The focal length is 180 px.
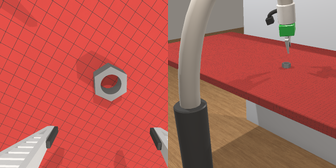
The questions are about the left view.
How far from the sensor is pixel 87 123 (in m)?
0.21

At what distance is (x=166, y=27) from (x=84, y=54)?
88mm

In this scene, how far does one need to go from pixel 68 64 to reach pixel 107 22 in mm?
56

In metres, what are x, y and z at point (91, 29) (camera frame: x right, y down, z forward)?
(0.007, -0.053, 0.171)

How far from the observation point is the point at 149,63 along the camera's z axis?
0.18 meters

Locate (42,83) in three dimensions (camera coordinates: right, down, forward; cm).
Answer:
(-4.3, -0.1, 18.9)

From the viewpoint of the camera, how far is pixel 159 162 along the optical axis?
234 mm

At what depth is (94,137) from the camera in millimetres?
215

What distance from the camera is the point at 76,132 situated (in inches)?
8.31

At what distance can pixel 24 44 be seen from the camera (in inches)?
6.88

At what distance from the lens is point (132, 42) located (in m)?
0.18

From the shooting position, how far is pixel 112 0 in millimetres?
163

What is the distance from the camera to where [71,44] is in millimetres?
176

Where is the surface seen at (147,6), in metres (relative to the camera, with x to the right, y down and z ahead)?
(0.061, -0.075, 0.165)

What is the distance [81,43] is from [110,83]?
0.171 ft
